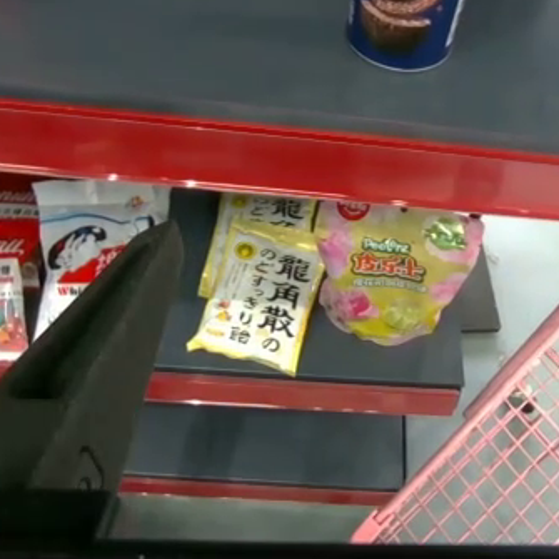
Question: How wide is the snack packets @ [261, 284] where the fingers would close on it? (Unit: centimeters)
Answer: About 11.4 cm.

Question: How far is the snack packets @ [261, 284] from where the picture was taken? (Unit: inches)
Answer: 26.7 in from the camera.

